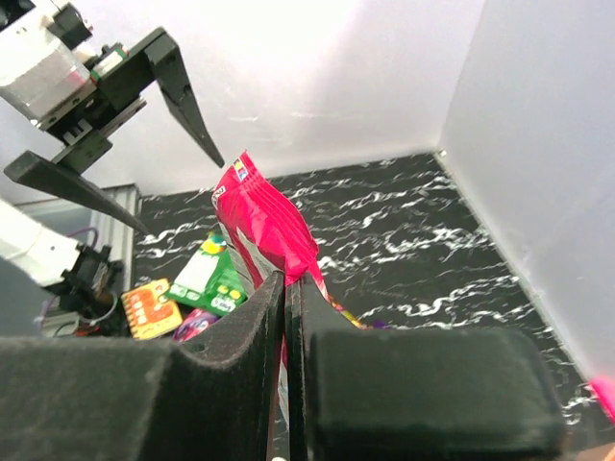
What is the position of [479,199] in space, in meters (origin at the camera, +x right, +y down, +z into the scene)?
(0.372, -0.075, 0.815)

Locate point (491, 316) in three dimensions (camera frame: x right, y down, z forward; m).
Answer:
(0.323, 0.145, 0.663)

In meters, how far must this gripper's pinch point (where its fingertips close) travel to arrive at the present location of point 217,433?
0.10

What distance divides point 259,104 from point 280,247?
26.34 inches

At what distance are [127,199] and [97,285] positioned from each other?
0.31m

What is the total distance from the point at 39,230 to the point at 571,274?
81.3 centimetres

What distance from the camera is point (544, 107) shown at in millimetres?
624

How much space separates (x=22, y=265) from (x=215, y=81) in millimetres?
440

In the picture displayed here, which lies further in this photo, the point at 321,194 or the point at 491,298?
the point at 321,194

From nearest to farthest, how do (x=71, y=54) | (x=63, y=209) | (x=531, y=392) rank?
1. (x=531, y=392)
2. (x=71, y=54)
3. (x=63, y=209)

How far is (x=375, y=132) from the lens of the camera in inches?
34.85

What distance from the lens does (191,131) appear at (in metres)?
0.33

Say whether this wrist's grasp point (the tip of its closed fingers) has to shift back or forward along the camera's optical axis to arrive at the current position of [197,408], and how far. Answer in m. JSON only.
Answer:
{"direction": "back", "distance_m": 0.105}

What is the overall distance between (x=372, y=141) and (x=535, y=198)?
1.244ft

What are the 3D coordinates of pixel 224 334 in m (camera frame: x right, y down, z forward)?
(-0.018, 0.021, 0.081)

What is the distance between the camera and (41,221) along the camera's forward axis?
31.38 inches

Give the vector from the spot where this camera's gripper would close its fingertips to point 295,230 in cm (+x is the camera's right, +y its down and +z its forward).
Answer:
(0.3, -1.8, 1.4)

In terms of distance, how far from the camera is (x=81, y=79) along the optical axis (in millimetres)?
211

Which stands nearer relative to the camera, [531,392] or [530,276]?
[531,392]

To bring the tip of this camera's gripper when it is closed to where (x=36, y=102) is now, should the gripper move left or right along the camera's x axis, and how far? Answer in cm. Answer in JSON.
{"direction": "left", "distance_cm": 13.8}

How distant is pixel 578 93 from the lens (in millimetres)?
563

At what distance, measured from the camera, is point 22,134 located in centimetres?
70.3

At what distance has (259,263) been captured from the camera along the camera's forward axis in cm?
17.1

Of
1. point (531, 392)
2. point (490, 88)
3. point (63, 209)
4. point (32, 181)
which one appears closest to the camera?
point (531, 392)

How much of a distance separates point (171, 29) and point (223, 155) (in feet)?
0.91

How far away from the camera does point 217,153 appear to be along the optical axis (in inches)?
13.76
